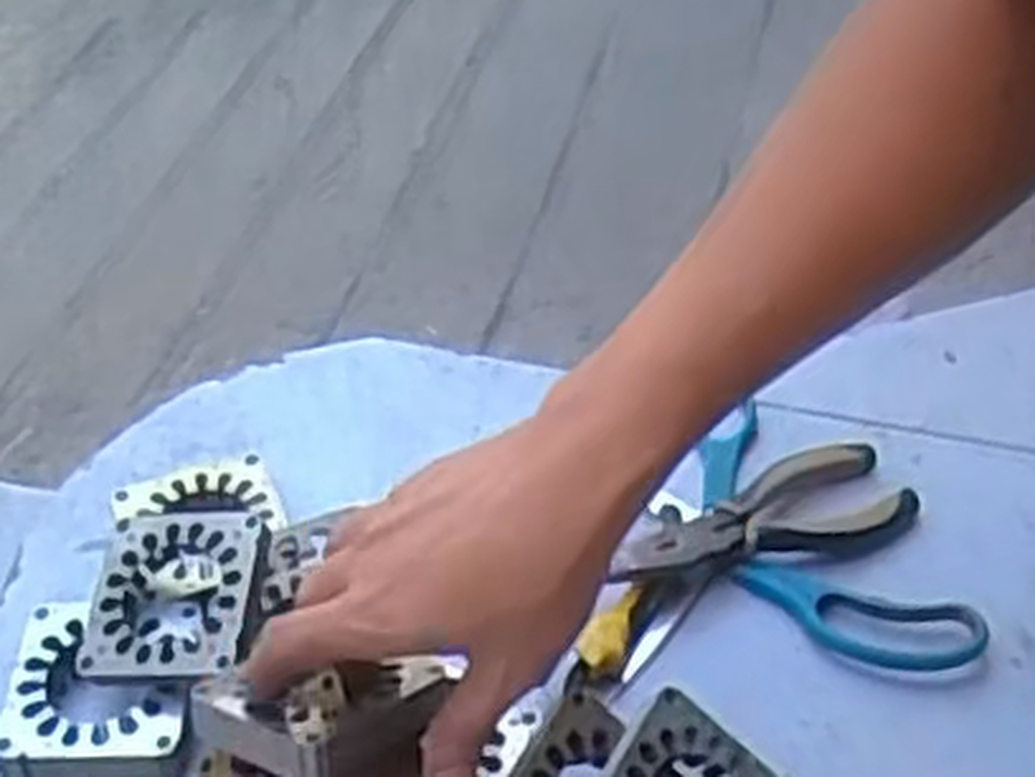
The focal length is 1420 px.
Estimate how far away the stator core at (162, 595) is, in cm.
61.0
